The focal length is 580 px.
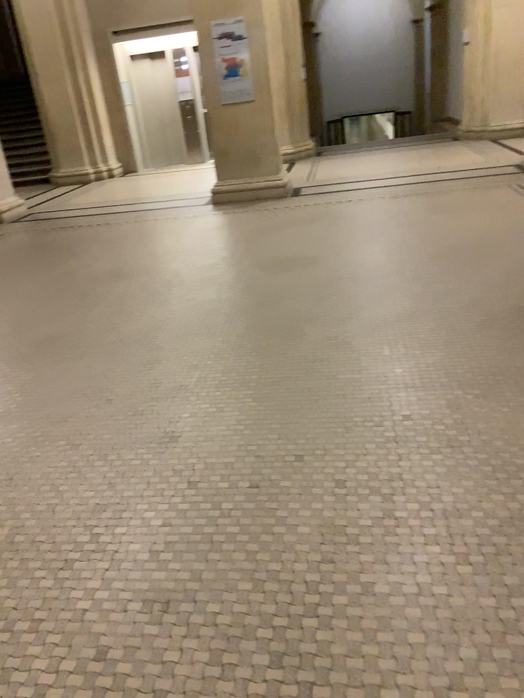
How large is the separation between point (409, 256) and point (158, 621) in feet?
11.4

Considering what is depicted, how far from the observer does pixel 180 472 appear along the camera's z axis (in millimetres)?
2252

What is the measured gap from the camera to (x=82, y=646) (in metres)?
1.57

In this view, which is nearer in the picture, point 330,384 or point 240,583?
point 240,583

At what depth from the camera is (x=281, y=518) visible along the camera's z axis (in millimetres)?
1952

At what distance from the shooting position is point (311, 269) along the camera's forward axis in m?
4.43

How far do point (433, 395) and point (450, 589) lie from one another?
1.07m

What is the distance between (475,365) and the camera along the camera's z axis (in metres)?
2.75

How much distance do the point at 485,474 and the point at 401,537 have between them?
44cm

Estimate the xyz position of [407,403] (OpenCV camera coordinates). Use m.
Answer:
(0.64, 0.27, 2.52)

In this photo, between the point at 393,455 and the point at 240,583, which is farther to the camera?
the point at 393,455

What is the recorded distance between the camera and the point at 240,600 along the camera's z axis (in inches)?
65.0

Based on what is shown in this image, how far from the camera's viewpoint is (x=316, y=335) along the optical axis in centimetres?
330

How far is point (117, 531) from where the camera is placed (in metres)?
1.97

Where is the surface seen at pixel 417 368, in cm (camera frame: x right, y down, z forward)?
(76, 13, 280)

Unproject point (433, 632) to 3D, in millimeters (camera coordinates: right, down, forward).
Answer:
(445, 749, 1484)

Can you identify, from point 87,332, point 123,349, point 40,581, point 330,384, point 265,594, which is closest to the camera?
point 265,594

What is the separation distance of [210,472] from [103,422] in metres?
0.69

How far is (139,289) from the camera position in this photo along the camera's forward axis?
4512 mm

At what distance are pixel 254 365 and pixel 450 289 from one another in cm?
149

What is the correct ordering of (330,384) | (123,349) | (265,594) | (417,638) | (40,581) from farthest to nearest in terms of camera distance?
(123,349)
(330,384)
(40,581)
(265,594)
(417,638)

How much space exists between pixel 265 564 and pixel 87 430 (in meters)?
1.19
